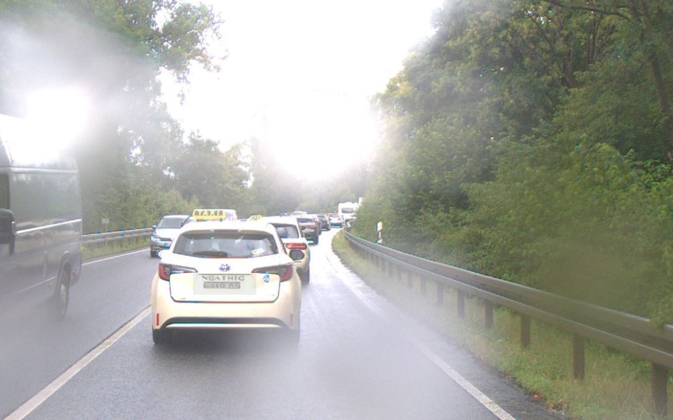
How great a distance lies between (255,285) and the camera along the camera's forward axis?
1108 cm

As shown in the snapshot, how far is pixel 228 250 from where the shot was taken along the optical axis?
11944 millimetres

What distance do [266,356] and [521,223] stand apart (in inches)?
315

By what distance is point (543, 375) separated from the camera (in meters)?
9.20

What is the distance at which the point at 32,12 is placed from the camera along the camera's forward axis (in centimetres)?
3819

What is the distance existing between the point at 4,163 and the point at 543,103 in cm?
2064

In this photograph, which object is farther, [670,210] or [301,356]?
[670,210]

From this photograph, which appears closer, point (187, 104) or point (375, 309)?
point (375, 309)

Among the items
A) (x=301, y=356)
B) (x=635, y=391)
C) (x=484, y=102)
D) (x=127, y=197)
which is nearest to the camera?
(x=635, y=391)

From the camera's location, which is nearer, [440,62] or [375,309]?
[375,309]

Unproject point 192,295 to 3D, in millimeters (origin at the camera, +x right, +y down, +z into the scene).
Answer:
(-1577, 896, 10974)

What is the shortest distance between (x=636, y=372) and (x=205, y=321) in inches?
176

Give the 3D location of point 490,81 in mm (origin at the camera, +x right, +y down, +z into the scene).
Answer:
(4635, -3713, 30868)

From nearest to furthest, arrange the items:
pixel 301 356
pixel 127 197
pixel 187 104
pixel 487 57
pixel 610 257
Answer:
1. pixel 301 356
2. pixel 610 257
3. pixel 487 57
4. pixel 127 197
5. pixel 187 104

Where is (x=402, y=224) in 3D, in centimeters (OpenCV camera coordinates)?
(197, 41, 3059)

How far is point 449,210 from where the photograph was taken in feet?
94.4

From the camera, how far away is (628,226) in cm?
1326

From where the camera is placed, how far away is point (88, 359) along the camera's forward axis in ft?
34.7

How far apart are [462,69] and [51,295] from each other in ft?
58.1

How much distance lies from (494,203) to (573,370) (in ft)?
37.6

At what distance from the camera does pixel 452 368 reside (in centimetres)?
1037

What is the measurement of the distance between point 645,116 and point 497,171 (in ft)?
14.7

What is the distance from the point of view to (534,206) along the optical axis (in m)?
19.6
